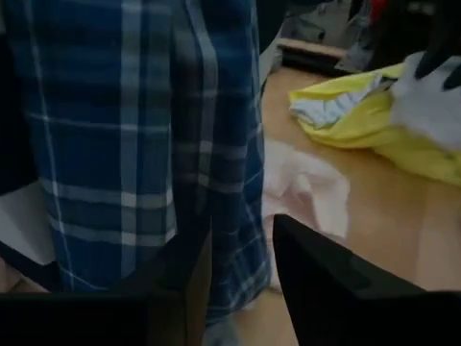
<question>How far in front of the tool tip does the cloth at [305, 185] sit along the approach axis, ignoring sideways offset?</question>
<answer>Still 0.199 m.</answer>
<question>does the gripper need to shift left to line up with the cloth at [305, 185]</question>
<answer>nope</answer>
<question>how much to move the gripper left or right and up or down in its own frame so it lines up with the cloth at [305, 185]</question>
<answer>It's 0.081 m right and 0.062 m down in the gripper's frame.</answer>
